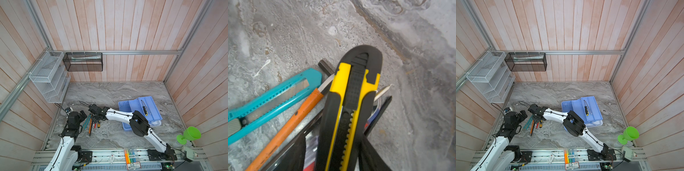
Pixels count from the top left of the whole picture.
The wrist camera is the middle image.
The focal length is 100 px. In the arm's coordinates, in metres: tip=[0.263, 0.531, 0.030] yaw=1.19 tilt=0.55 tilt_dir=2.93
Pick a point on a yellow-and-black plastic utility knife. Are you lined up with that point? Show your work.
Yellow-and-black plastic utility knife: pixel (353, 82)
Spot straight below the gripper: (328, 138)
Gap right in the image: about 0.022 m
Gap up in the image: about 0.050 m
Image right, in the arm's axes = (cos(yaw), sin(yaw)) = (cos(1.19), sin(1.19)) = (0.372, 0.928)
Image up, in the arm's axes = (-sin(yaw), cos(yaw)) = (-0.928, 0.372)
Move = gap right * image right + gap up * image up = 0.022 * (0.372, 0.928) + 0.050 * (-0.928, 0.372) = (-0.038, 0.039) m
Target = tip + move = (0.263, 0.531) + (-0.038, 0.039) = (0.225, 0.570) m
Length of the move = sqrt((-0.038)^2 + 0.039^2) = 0.054 m
Lined up (within 0.02 m)? 0.054 >= 0.02, so no
